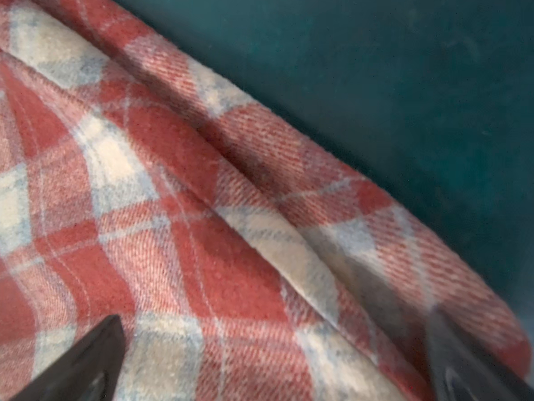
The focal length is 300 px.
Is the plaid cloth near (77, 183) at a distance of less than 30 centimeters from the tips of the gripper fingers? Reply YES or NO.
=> YES
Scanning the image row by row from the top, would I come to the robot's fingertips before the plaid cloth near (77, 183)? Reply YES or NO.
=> NO
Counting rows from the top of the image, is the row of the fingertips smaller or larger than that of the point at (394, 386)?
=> smaller
